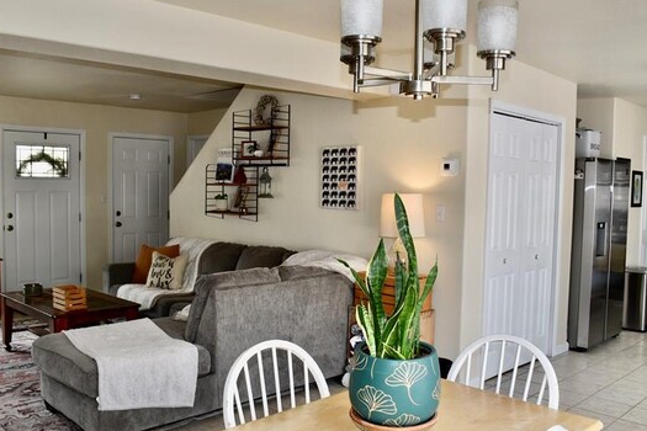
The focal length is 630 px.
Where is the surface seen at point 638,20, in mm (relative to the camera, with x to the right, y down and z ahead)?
(1735, -1074, 3489)

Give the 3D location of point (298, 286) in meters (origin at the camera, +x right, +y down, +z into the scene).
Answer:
(-0.16, 0.45, 3.99)

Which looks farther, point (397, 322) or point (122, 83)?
point (122, 83)

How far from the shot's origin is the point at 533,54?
439cm

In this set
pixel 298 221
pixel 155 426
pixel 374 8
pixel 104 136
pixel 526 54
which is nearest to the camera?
pixel 374 8

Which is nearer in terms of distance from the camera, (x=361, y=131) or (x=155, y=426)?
(x=155, y=426)

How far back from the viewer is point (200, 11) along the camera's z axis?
3517 millimetres

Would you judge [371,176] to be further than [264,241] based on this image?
No

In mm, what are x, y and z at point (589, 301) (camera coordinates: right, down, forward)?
(2325, 749, 5503)

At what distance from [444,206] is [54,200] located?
5.04 m

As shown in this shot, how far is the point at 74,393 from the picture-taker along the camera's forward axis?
3.43 metres

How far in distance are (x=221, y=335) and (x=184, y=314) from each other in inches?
31.3

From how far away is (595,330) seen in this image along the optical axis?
5.60 meters

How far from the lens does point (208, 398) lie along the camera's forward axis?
11.8 ft

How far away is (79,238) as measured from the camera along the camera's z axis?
762 cm

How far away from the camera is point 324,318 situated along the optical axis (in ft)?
13.7

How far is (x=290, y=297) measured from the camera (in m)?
3.94

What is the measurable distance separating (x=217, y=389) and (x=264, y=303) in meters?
0.57

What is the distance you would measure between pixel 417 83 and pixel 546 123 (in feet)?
11.8

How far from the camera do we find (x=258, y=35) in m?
3.81

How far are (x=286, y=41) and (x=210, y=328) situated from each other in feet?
6.04

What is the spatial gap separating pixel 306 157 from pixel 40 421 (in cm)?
299

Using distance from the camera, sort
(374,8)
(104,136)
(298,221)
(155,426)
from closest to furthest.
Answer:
(374,8) → (155,426) → (298,221) → (104,136)
